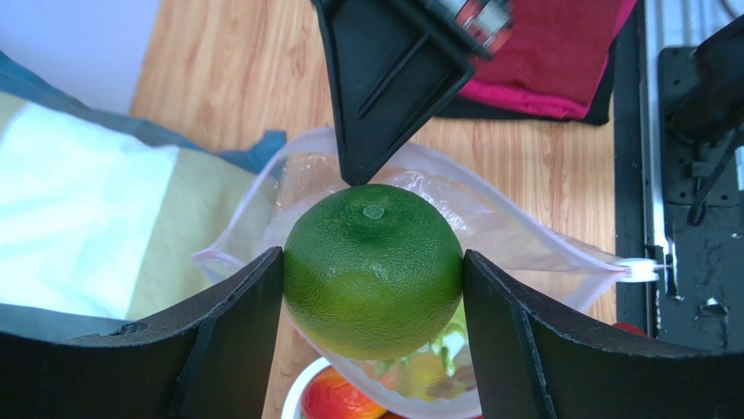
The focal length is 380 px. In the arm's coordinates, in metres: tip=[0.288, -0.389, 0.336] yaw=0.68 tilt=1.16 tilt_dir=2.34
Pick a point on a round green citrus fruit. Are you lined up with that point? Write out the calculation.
Round green citrus fruit: pixel (373, 268)
Where the gripper would land if lowered vertically: (375, 261)
Error right in the image ≈ 0.003 m
Error up in the image ≈ -0.005 m
Image right, in the arm's axes = (cos(yaw), sin(yaw)) = (cos(0.68), sin(0.68)) = (0.778, 0.629)
Image up, in the arm's axes = (-sin(yaw), cos(yaw)) = (-0.629, 0.778)
Move = error right × image right + error up × image up = 0.003 × (0.778, 0.629) + (-0.005) × (-0.629, 0.778) = (0.005, -0.002) m
New position = tip + move = (0.288, -0.389) + (0.005, -0.002) = (0.293, -0.391) m
Length of the move = √(0.005² + (-0.002)²) = 0.005 m
Lined up (within 0.02 m)? 0.005 < 0.02, so yes
